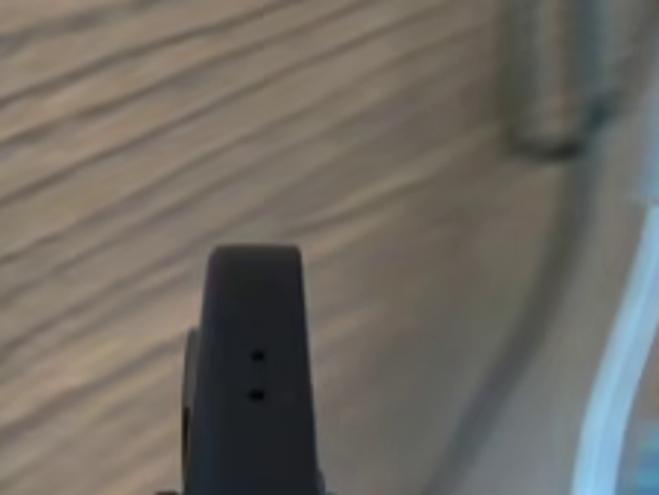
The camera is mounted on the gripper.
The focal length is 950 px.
the camera and pixel x=33, y=443 less than 0.09m apart?
a) No b) Yes
a) No
what is distance of pixel x=156, y=329 to the camera
a) 0.095m b) 0.166m
b) 0.166m
What is the distance between pixel x=613, y=265 and pixel x=373, y=364, measured point to point?
a) 0.256m b) 0.384m
a) 0.256m
How far is pixel x=262, y=142 from where the picture was taken?
a) 0.175m b) 0.458m c) 0.283m d) 0.108m
a) 0.175m
